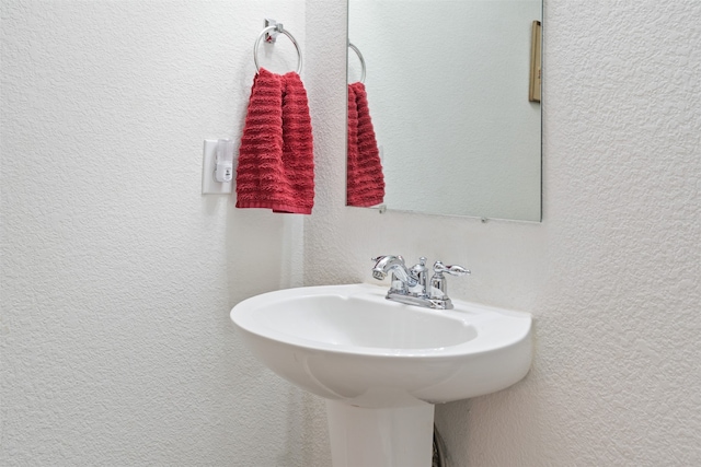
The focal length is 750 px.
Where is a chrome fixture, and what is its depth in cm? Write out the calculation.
Position in the image: (416, 281)
Edges: (372, 270), (447, 289)
Span in pixels = sqrt((447 - 372)^2 + (289 - 270)^2) = 77 px
Physical span ≈ 15.1 cm
Depth = focal length * physical span / span in pixels = 750 * 15.1 / 77 = 147.1 cm
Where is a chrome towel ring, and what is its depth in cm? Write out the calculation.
Position in the image: (274, 31)
Edges: (259, 37), (301, 54)
Span in pixels = sqrt((301 - 259)^2 + (54 - 37)^2) = 45 px
Physical span ≈ 10.4 cm
Depth = focal length * physical span / span in pixels = 750 * 10.4 / 45 = 173.3 cm
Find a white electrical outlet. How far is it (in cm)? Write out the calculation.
Position in the image: (210, 172)
Edges: (207, 140), (216, 194)
Span in pixels = sqrt((216 - 207)^2 + (194 - 140)^2) = 55 px
Physical span ≈ 11.8 cm
Depth = focal length * physical span / span in pixels = 750 * 11.8 / 55 = 160.9 cm
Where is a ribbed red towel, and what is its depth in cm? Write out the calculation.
Position in the image: (276, 147)
Edges: (276, 211), (277, 74)
Span in pixels = sqrt((277 - 276)^2 + (211 - 74)^2) = 137 px
Physical span ≈ 29.9 cm
Depth = focal length * physical span / span in pixels = 750 * 29.9 / 137 = 163.7 cm
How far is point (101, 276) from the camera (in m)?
1.51
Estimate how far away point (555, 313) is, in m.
1.34
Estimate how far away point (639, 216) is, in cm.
123.2
